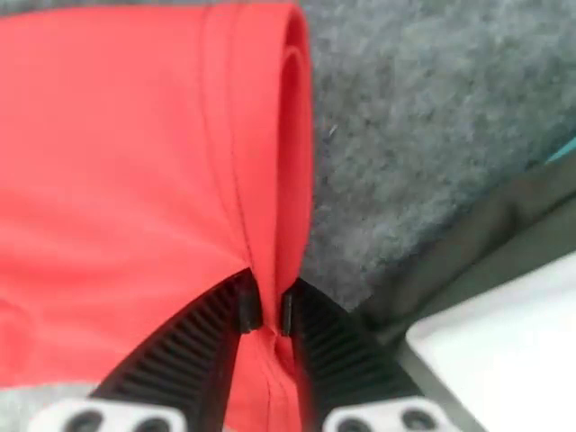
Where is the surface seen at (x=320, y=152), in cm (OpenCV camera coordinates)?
(0.7, -1.9, 11.7)

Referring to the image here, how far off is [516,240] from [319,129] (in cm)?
6.2

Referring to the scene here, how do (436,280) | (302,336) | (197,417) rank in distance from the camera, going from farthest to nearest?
(436,280) > (302,336) > (197,417)

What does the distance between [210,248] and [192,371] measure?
5.1 centimetres

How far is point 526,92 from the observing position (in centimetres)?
10.4

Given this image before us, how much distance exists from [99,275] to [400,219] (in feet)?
0.339

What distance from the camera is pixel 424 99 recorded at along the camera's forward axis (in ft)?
0.351

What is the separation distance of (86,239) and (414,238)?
0.346ft

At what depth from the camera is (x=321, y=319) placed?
4.23 inches

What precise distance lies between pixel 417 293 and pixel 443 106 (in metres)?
0.056

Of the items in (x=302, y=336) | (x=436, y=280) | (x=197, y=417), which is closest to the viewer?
(x=197, y=417)

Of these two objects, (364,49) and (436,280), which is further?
(436,280)

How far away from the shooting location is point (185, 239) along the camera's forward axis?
5.16 inches

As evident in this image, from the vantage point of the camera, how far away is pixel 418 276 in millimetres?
126

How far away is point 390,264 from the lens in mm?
138

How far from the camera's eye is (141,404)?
0.077m

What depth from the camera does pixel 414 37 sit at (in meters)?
0.100

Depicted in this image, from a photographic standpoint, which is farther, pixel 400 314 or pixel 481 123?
pixel 400 314

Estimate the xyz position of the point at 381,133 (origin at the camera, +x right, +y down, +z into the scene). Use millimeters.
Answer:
(23, -23, 113)

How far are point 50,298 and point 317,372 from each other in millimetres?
112

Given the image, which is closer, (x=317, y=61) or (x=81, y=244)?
(x=317, y=61)

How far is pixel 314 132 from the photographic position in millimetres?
114

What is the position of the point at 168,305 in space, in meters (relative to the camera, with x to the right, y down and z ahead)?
(-0.046, 0.032, 0.146)
